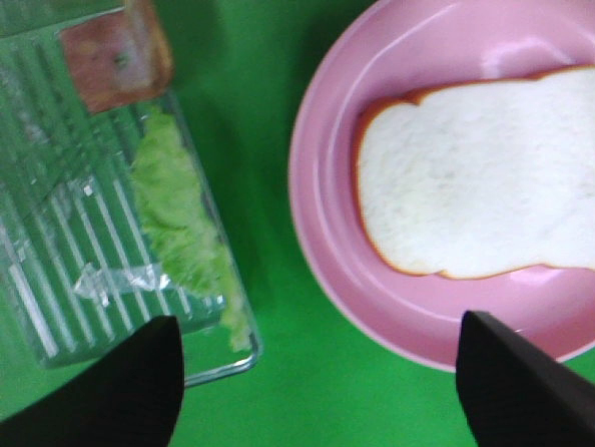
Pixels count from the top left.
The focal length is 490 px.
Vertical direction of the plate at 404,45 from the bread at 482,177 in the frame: up
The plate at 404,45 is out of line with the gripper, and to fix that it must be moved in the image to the left.
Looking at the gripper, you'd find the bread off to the right in this shot.
